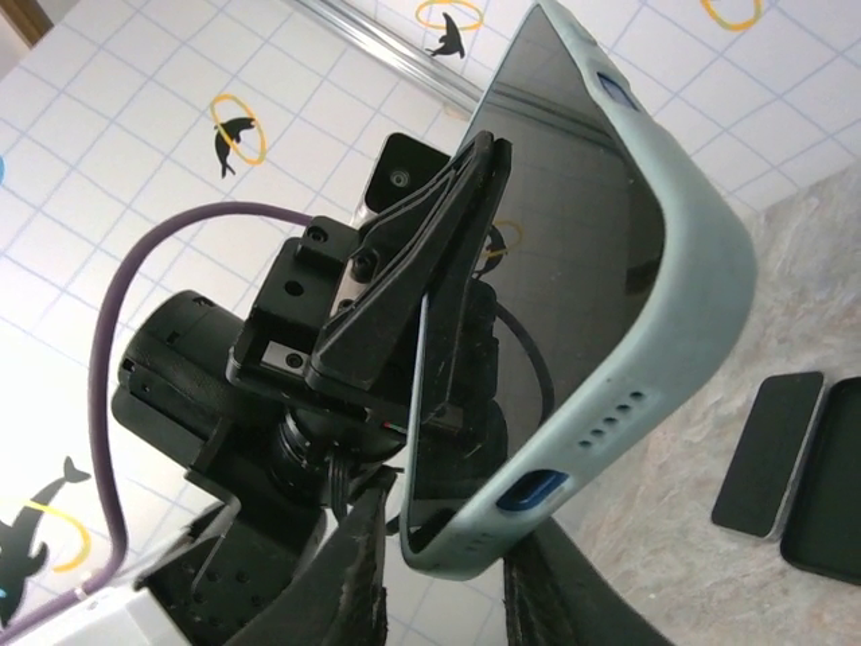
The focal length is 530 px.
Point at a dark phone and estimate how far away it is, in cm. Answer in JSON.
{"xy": [755, 498], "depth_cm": 41.4}
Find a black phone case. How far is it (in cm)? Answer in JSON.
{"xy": [821, 544], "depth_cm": 34.9}
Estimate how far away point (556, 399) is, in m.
0.061
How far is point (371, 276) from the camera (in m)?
0.182
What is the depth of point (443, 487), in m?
0.085
